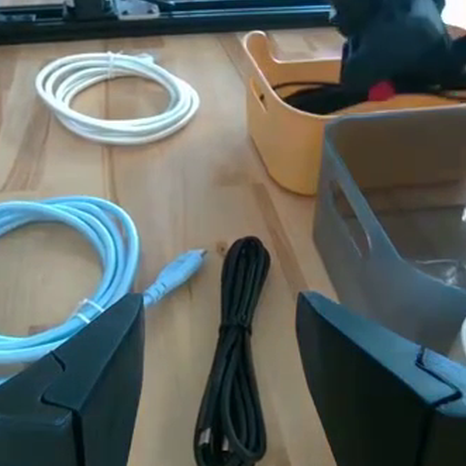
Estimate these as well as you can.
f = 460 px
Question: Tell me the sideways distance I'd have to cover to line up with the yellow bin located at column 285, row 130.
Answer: Laterally, the yellow bin lies away from the gripper tips by 2.2 inches right.

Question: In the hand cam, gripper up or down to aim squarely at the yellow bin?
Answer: To point right at the yellow bin, the image-frame shift for the gripper is up.

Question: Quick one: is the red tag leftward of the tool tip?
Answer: no

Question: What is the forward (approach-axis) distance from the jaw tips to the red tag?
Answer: Projected onto the approach axis, the distance from the fingertips to the red tag comes to 8.6 inches.

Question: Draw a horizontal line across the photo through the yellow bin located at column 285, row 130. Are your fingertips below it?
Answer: Yes.

